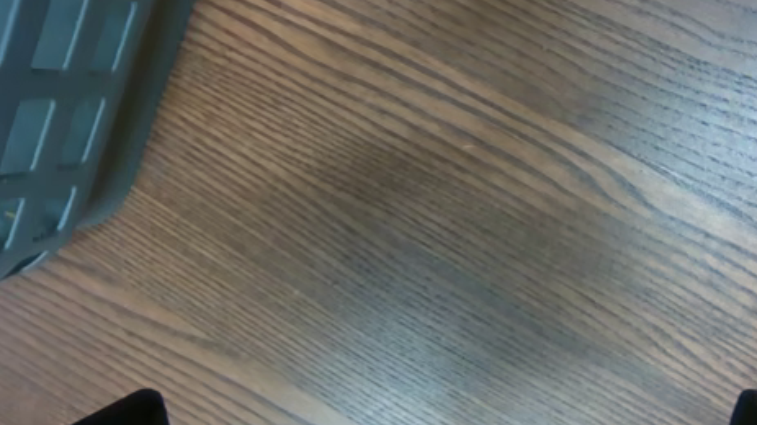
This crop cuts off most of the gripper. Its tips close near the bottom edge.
* **the grey plastic basket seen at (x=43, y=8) lateral position vs fingertips:** 11.1 cm to the left
* **Up or down in image to aim the gripper at the grey plastic basket:** Up
* **distance from camera to the grey plastic basket:** 14.8 cm
